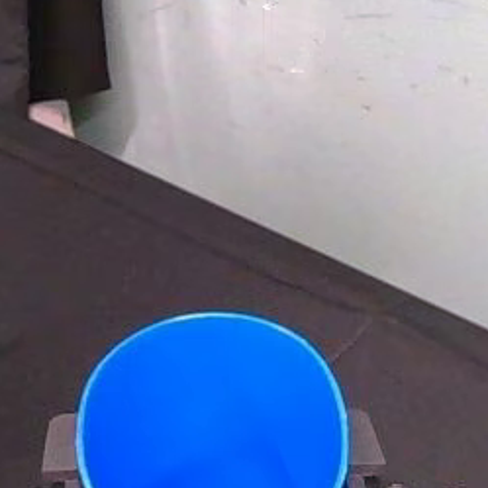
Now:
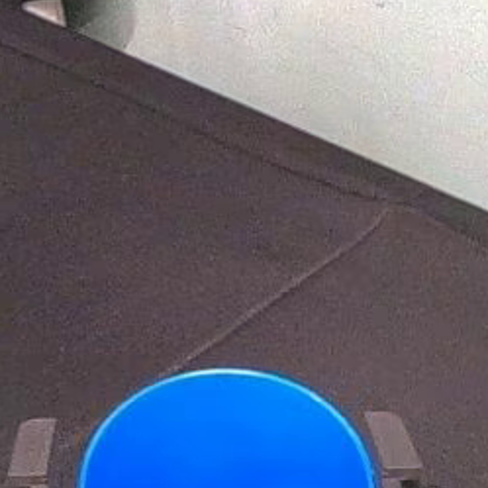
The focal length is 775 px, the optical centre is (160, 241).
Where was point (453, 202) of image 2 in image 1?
[433, 310]
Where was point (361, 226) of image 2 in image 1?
[347, 336]
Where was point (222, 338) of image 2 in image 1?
hidden
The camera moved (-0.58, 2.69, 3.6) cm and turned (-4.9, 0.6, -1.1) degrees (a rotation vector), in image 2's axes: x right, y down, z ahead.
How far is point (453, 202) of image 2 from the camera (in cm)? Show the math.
In image 1: (433, 310)
Lens distortion: small
Corrected for the turn = (433, 310) rotated by (4.9, -0.6, 1.1) degrees = (422, 249)
Shift in y = 249 - 202 = 47 px
Pixels from centre = 249 - 241 = 8 px
Depth = (focal length × move down - pixels from centre × move ahead) / shift = (775 × 2.69 - 8 × 3.6) / 47 = (2084.75 - 28.8) / 47 = 2055.95 / 47 = 43.7 cm
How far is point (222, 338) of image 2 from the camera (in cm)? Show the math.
In image 1: hidden, so can't triangulate
Depth by eye ≈ 35.8 cm
